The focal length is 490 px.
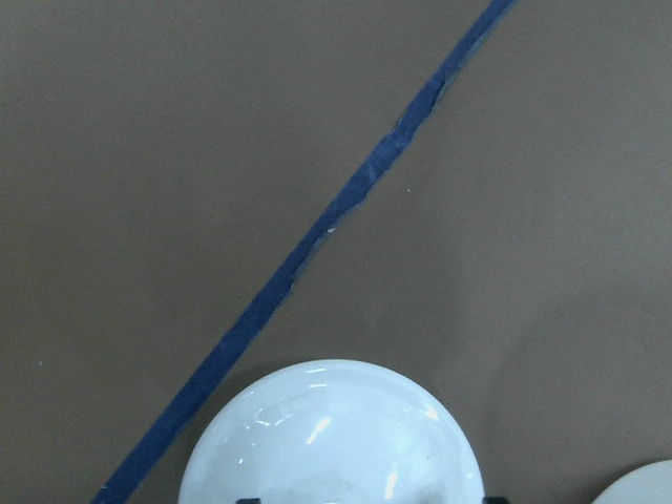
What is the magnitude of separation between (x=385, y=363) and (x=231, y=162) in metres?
0.096

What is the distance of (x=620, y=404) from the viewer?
18.9 cm

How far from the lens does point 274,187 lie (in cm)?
18.5

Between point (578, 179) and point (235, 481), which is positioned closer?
point (235, 481)

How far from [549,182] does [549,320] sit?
0.054 metres

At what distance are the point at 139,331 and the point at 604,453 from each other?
0.182 m

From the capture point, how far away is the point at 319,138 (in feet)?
0.614

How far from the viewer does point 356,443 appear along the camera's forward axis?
0.177 metres

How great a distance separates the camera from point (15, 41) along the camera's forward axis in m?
0.182

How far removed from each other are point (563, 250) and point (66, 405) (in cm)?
19.4

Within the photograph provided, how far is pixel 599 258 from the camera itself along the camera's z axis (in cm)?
19.2

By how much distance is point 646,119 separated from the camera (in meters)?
0.196

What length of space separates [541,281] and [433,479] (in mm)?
85

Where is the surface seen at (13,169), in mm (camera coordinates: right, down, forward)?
(-119, -31, 179)

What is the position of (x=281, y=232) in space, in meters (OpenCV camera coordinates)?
(-0.021, -0.008, 0.184)

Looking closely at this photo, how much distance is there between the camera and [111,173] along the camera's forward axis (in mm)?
181

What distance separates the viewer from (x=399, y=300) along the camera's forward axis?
0.609 ft

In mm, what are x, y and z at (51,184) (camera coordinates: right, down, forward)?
(-105, -26, 180)

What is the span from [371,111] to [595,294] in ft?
0.371
